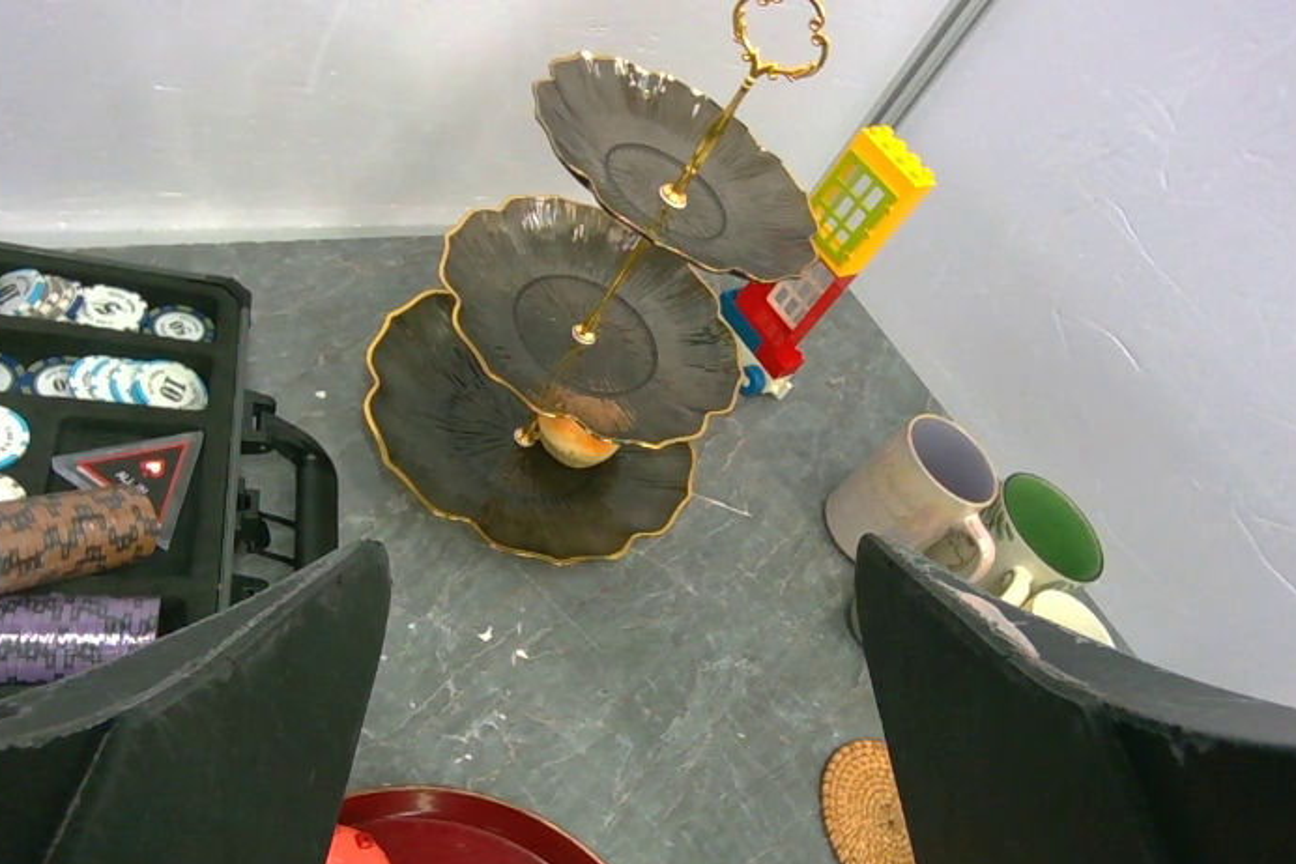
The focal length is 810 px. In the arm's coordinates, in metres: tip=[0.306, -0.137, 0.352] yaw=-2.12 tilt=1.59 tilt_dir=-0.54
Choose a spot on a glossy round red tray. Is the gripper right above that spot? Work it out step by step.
Glossy round red tray: pixel (464, 842)
Going straight down, the gripper lands: below the image
Gap right in the image ≈ 0.053 m
Gap up in the image ≈ 0.036 m
Image right, in the arm's axes = (cos(yaw), sin(yaw)) = (cos(-2.12), sin(-2.12)) = (-0.522, -0.853)
Image up, in the arm's axes = (-sin(yaw), cos(yaw)) = (0.853, -0.522)
Move = gap right · image right + gap up · image up = 0.053 · (-0.522, -0.853) + 0.036 · (0.853, -0.522) = (0.003, -0.064) m
Target = tip + move = (0.306, -0.137) + (0.003, -0.064) = (0.309, -0.201) m
Length of the move = √(0.003² + (-0.064)²) = 0.064 m
Lined up (within 0.02 m)? 0.064 ≥ 0.02, so no
